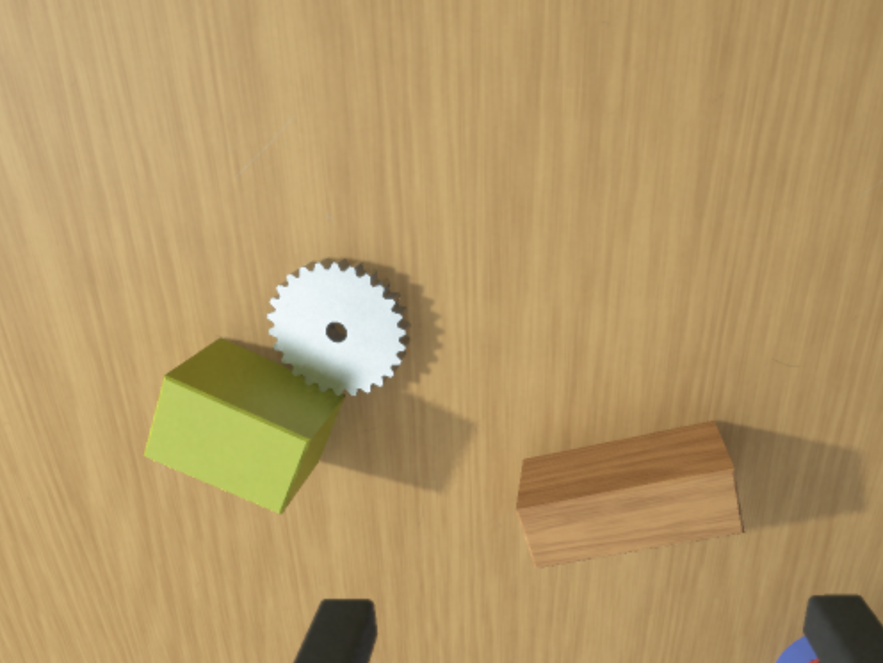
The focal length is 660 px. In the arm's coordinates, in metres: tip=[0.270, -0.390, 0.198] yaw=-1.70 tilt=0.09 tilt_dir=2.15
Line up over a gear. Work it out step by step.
Gear: pixel (348, 305)
Spot straight below the gripper: (582, 321)
Gap right in the picture ≈ -0.092 m
Gap up in the picture ≈ 0.007 m
Picture right, in the arm's axes = (cos(yaw), sin(yaw)) = (cos(-1.70), sin(-1.70)) = (-0.129, -0.992)
Picture up, in the arm's axes = (-sin(yaw), cos(yaw)) = (0.992, -0.129)
Move = gap right × picture right + gap up × picture up = -0.092 × (-0.129, -0.992) + 0.007 × (0.992, -0.129) = (0.019, 0.090) m
New position = tip + move = (0.270, -0.390) + (0.019, 0.090) = (0.289, -0.300) m
Distance to move = √(0.019² + 0.090²) = 0.092 m
Lined up before moving (within 0.02 m)? 0.092 ≥ 0.02, so no
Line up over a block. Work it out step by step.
Block: pixel (629, 496)
Spot straight below the gripper: (582, 321)
Gap right in the picture ≈ 0.018 m
Gap up in the picture ≈ -0.055 m
Picture right, in the arm's axes = (cos(yaw), sin(yaw)) = (cos(-1.70), sin(-1.70)) = (-0.129, -0.992)
Picture up, in the arm's axes = (-sin(yaw), cos(yaw)) = (0.992, -0.129)
Move = gap right × picture right + gap up × picture up = 0.018 × (-0.129, -0.992) + (-0.055) × (0.992, -0.129) = (-0.057, -0.011) m
New position = tip + move = (0.270, -0.390) + (-0.057, -0.011) = (0.213, -0.401) m
Distance to move = √((-0.057)² + (-0.011)²) = 0.058 m
Lined up before moving (within 0.02 m)? 0.058 ≥ 0.02, so no
